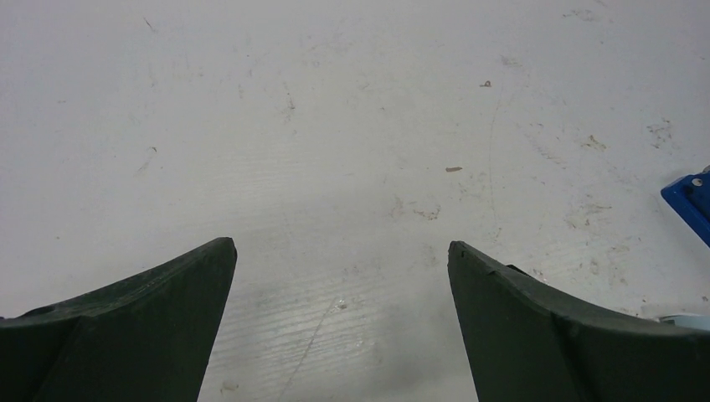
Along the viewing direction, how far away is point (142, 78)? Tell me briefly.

I'd say 26.0 cm.

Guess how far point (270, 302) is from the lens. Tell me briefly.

About 20.5 cm.

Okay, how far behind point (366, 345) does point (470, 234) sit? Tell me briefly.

Approximately 3.7 cm.

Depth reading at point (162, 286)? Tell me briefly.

It's 9.3 cm away.

